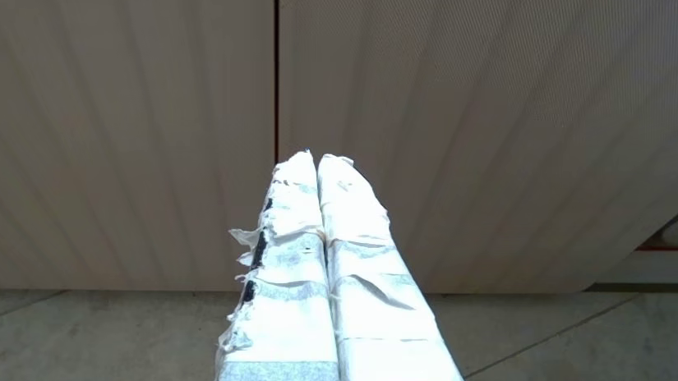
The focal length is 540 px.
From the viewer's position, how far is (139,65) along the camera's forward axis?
370 mm

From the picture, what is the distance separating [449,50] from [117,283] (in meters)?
0.519

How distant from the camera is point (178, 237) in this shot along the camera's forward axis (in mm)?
582

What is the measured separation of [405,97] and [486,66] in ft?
0.199

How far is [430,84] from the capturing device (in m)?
0.411

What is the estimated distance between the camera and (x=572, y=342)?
787 millimetres

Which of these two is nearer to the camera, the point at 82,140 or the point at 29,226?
the point at 82,140

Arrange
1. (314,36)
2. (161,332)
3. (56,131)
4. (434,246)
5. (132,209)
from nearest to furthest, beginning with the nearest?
1. (314,36)
2. (56,131)
3. (132,209)
4. (434,246)
5. (161,332)

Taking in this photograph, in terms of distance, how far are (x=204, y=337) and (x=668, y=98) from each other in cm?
59.1

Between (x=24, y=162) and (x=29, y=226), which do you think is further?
(x=29, y=226)

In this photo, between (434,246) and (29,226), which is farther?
(434,246)

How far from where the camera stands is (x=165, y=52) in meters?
0.363

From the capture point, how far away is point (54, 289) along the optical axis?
0.738 meters

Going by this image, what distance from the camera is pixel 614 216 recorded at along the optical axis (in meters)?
0.596

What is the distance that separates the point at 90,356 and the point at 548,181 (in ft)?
1.986

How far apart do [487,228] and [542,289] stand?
0.695ft

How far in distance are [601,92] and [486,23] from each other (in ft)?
0.415

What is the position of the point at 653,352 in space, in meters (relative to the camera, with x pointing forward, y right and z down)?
(0.793, 0.431, 0.226)

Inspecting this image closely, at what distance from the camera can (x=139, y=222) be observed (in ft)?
1.805

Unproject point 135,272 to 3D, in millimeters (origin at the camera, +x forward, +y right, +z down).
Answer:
(651, -259, 103)

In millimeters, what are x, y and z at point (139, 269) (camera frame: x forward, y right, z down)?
(647, -252, 100)

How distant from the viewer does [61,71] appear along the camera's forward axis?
1.210 feet

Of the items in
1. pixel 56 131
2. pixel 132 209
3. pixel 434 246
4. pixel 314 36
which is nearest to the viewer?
pixel 314 36
